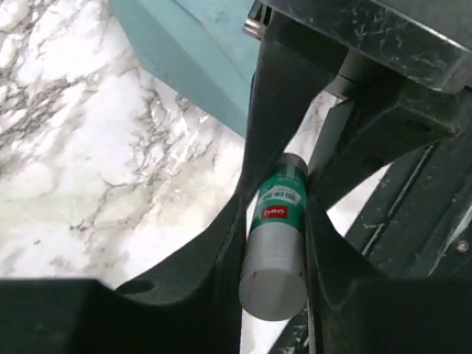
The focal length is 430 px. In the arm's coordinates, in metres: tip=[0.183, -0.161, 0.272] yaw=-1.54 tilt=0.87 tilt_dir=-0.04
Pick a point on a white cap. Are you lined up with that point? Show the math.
White cap: at (274, 254)
Where the gripper would land if lowered straight down: (266, 169)
Gap right in the image ≈ -0.003 m
Gap up in the image ≈ -0.004 m
Image right, in the arm's axes = (cos(yaw), sin(yaw)) = (cos(-1.54), sin(-1.54)) = (0.031, -1.000)
Image up, in the arm's axes = (-sin(yaw), cos(yaw)) = (1.000, 0.031)
Move = gap right * image right + gap up * image up = -0.003 * (0.031, -1.000) + (-0.004) * (1.000, 0.031) = (-0.004, 0.003) m
New position = tip + move = (0.183, -0.161) + (-0.004, 0.003) = (0.179, -0.158) m
Distance to move = sqrt((-0.004)^2 + 0.003^2) = 0.005 m
Lined up (within 0.02 m)? 0.005 < 0.02, so yes
